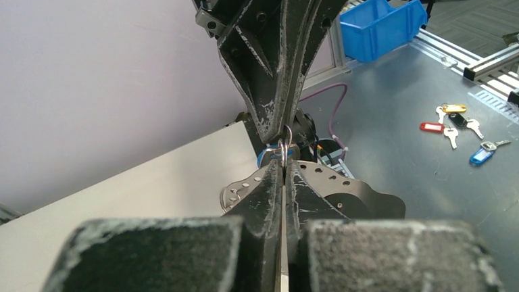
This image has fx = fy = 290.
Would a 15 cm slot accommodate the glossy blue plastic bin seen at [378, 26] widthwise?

No

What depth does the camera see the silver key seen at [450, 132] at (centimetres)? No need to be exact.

59

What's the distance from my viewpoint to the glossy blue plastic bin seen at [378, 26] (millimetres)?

770

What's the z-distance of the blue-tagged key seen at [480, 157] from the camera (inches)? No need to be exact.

21

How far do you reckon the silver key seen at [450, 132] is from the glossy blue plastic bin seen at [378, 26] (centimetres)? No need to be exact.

35

